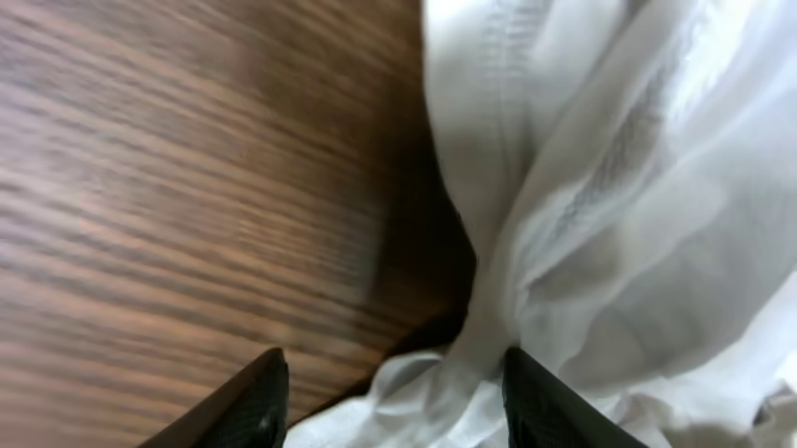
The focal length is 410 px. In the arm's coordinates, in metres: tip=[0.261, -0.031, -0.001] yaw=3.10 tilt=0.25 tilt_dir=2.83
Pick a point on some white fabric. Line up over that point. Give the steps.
White fabric: at (613, 103)
Where the gripper would land: (383, 325)
Error right in the image ≈ 0.031 m
Error up in the image ≈ 0.062 m
Image right, in the arm's axes = (cos(yaw), sin(yaw)) = (cos(3.10), sin(3.10)) = (-0.999, 0.042)
Image up, in the arm's axes = (-sin(yaw), cos(yaw)) = (-0.042, -0.999)
Move = error right × image right + error up × image up = 0.031 × (-0.999, 0.042) + 0.062 × (-0.042, -0.999) = (-0.034, -0.061) m
Goal = tip + move = (0.261, -0.031) + (-0.034, -0.061) = (0.227, -0.092) m
Distance to move = √((-0.034)² + (-0.061)²) = 0.070 m
Lined up already (within 0.02 m)? 0.070 ≥ 0.02, so no
